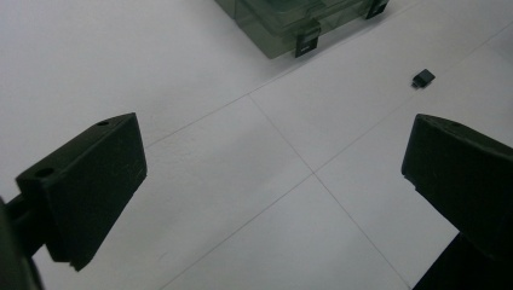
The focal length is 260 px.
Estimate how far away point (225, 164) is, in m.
0.208
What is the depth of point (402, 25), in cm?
31.9
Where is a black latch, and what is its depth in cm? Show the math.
Position in the image: (310, 30)
Opposite edges: (303, 54), (313, 19)
Span in the image = sqrt((313 - 303)**2 + (54 - 19)**2) = 36 px
Actual span ~ 3.3 cm
Depth = focal length * actual span / span in the image = 260 * 3.3 / 36 = 23.8 cm
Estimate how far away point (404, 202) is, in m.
0.217
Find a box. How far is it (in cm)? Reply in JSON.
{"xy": [283, 24], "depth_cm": 22.6}
